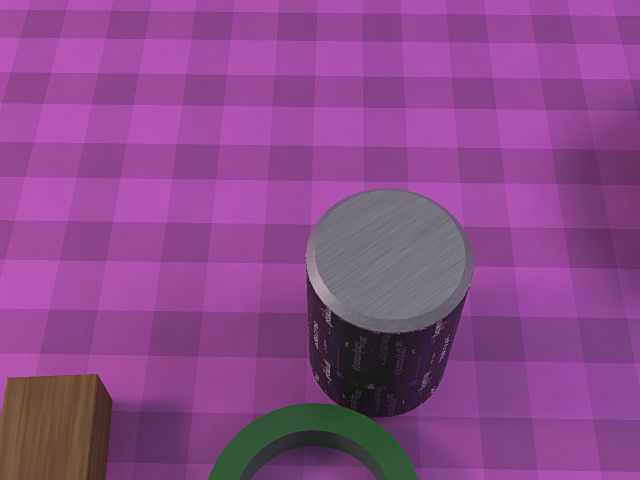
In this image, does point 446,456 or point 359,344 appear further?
point 446,456

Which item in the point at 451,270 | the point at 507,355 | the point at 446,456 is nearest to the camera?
the point at 451,270

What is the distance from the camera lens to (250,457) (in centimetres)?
41.6

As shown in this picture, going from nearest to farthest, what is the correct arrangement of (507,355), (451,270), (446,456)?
(451,270), (446,456), (507,355)

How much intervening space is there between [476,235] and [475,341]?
6.9 cm

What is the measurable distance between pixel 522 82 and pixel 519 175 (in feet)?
0.254

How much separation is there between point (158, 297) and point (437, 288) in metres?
0.188

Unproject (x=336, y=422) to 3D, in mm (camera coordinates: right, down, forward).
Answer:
(8, 90, 426)

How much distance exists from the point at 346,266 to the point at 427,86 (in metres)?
0.237

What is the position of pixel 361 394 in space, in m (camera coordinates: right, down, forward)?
(0.020, 0.076, 0.424)

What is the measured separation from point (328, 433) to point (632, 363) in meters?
0.173

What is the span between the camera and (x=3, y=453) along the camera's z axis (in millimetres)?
405

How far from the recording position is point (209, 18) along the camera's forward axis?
60.7 cm

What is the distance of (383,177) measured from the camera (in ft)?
1.750

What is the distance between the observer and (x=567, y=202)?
0.523m

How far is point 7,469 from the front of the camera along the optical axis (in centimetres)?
40.1

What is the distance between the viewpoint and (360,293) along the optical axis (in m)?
0.366

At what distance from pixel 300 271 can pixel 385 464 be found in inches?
5.13

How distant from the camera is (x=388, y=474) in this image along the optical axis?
0.412 metres

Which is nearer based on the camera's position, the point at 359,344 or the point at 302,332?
the point at 359,344

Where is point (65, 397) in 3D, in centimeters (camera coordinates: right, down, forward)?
(-12.4, 7.7, 42.0)

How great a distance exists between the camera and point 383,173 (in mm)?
535

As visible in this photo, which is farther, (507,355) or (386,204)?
(507,355)
